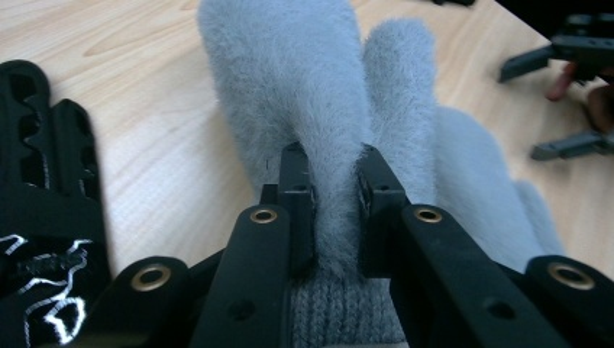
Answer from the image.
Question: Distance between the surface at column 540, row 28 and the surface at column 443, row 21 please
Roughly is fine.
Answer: About 16 cm apart.

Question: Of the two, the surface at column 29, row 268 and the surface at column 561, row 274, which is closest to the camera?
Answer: Closer: the surface at column 561, row 274

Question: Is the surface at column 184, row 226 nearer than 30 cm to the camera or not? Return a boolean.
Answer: True

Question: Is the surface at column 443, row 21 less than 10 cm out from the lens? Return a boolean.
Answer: False

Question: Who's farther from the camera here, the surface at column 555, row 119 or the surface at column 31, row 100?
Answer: That would be the surface at column 555, row 119.

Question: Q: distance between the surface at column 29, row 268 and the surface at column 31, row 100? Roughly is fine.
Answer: approx 9 cm

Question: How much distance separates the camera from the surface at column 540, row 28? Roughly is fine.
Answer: The surface at column 540, row 28 sits about 39 cm away.

